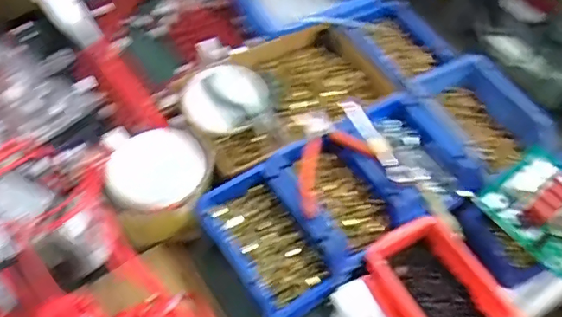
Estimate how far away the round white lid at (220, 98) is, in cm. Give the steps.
Edge pixels: (180, 101), (271, 101)
Real size ≈ 12.3 cm
Apparent size = 271 - 180 = 91 px
Focal length ≈ 510 px
Depth = focal length · real size / apparent size = 510 · 12.3 / 91 = 68.9 cm
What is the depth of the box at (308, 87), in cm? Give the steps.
Edge pixels: (216, 168), (386, 77)
Real size ≈ 27.0 cm
Apparent size = √((386 - 216)² + (168 - 77)²) = 193 px
Depth = focal length · real size / apparent size = 510 · 27.0 / 193 = 71.3 cm
